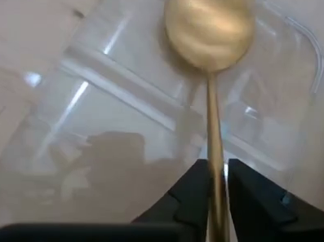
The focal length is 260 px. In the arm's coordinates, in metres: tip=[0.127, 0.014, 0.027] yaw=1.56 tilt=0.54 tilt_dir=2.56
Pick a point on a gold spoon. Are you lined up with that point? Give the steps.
Gold spoon: at (208, 20)
Going straight down, the gripper lands at: (187, 160)
Offset right in the image ≈ 0.004 m
Offset up in the image ≈ 0.073 m
Image right, in the arm's axes = (cos(yaw), sin(yaw)) = (cos(1.56), sin(1.56)) = (0.011, 1.000)
Image up, in the arm's axes = (-sin(yaw), cos(yaw)) = (-1.000, 0.011)
Move = offset right · image right + offset up · image up = 0.004 · (0.011, 1.000) + 0.073 · (-1.000, 0.011) = (-0.073, 0.005) m
Goal = tip + move = (0.127, 0.014) + (-0.073, 0.005) = (0.054, 0.019) m
Length of the move = √((-0.073)² + 0.005²) = 0.073 m
Lined up (within 0.02 m)? 0.073 ≥ 0.02, so no
